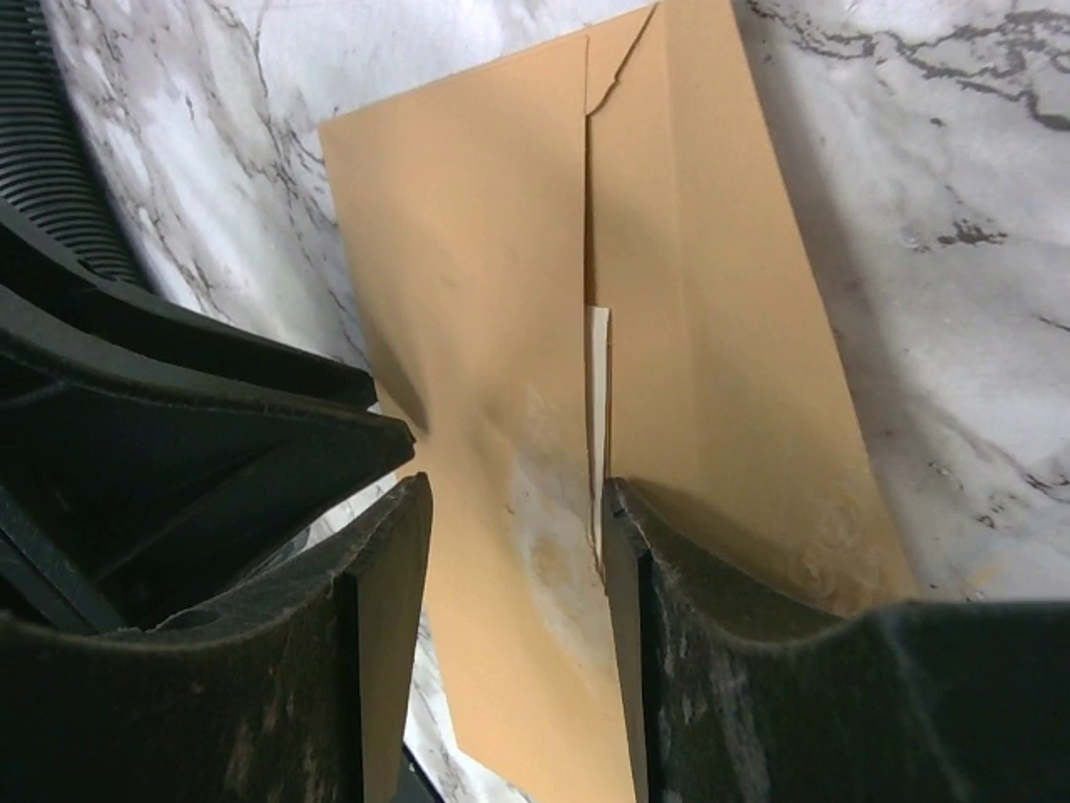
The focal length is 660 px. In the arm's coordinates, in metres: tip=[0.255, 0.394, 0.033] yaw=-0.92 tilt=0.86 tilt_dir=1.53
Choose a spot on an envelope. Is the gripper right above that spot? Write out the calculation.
Envelope: pixel (592, 168)
Going straight down, the gripper lands at: (555, 470)
Gap right in the picture ≈ 0.011 m
Gap up in the picture ≈ 0.068 m
Picture right, in the arm's axes = (cos(yaw), sin(yaw)) = (cos(-0.92), sin(-0.92)) = (0.606, -0.796)
Picture up, in the arm's axes = (-sin(yaw), cos(yaw)) = (0.796, 0.606)
Move = gap right × picture right + gap up × picture up = 0.011 × (0.606, -0.796) + 0.068 × (0.796, 0.606) = (0.061, 0.032) m
Target = tip + move = (0.255, 0.394) + (0.061, 0.032) = (0.316, 0.426) m
Distance to move = √(0.061² + 0.032²) = 0.069 m
Lined up (within 0.02 m)? 0.069 ≥ 0.02, so no
